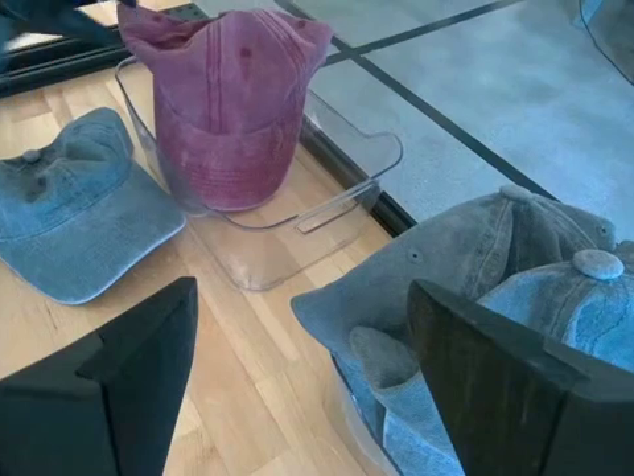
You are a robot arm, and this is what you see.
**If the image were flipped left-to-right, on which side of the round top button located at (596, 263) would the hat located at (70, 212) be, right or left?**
right

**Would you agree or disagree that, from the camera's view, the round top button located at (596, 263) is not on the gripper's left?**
agree

